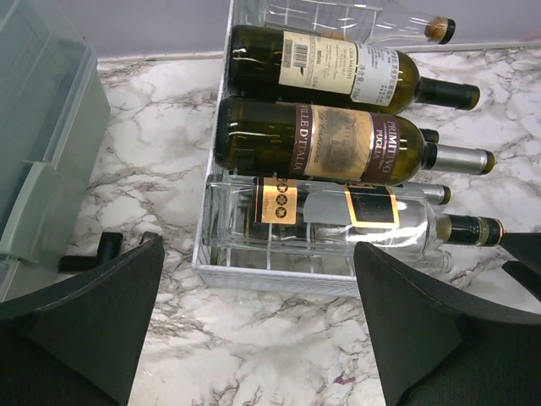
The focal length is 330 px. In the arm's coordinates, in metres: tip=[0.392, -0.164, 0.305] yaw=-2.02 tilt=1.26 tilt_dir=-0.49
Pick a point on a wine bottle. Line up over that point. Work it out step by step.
Wine bottle: pixel (288, 139)
Spot straight below the gripper: (238, 308)
Error right in the image: about 0.035 m
Error up in the image: about 0.132 m
Image right, in the arm's axes = (cos(yaw), sin(yaw)) = (cos(-2.02), sin(-2.02)) = (-0.434, -0.901)
Image up, in the arm's axes = (-sin(yaw), cos(yaw)) = (0.901, -0.434)
Move = error right * image right + error up * image up = 0.035 * (-0.434, -0.901) + 0.132 * (0.901, -0.434) = (0.104, -0.089) m
Goal = tip + move = (0.392, -0.164) + (0.104, -0.089) = (0.496, -0.253) m
Length of the move = sqrt(0.104^2 + (-0.089)^2) = 0.137 m
Lined up to begin with (within 0.02 m)? 0.137 >= 0.02, so no
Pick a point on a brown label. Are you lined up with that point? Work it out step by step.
Brown label: pixel (384, 156)
Spot straight below the gripper: (238, 308)
Error right in the image: about 0.127 m
Error up in the image: about 0.123 m
Image right, in the arm's axes = (cos(yaw), sin(yaw)) = (cos(-2.02), sin(-2.02)) = (-0.434, -0.901)
Image up, in the arm's axes = (-sin(yaw), cos(yaw)) = (0.901, -0.434)
Move = error right * image right + error up * image up = 0.127 * (-0.434, -0.901) + 0.123 * (0.901, -0.434) = (0.056, -0.168) m
Goal = tip + move = (0.392, -0.164) + (0.056, -0.168) = (0.448, -0.332) m
Length of the move = sqrt(0.056^2 + (-0.168)^2) = 0.177 m
Lined up (within 0.02 m)? 0.177 >= 0.02, so no
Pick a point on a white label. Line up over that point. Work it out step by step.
White label: pixel (376, 79)
Spot straight below the gripper: (238, 308)
Error right in the image: about 0.130 m
Error up in the image: about 0.214 m
Image right, in the arm's axes = (cos(yaw), sin(yaw)) = (cos(-2.02), sin(-2.02)) = (-0.434, -0.901)
Image up, in the arm's axes = (-sin(yaw), cos(yaw)) = (0.901, -0.434)
Move = error right * image right + error up * image up = 0.130 * (-0.434, -0.901) + 0.214 * (0.901, -0.434) = (0.136, -0.210) m
Goal = tip + move = (0.392, -0.164) + (0.136, -0.210) = (0.528, -0.374) m
Length of the move = sqrt(0.136^2 + (-0.210)^2) = 0.250 m
Lined up to begin with (within 0.02 m)? 0.250 >= 0.02, so no
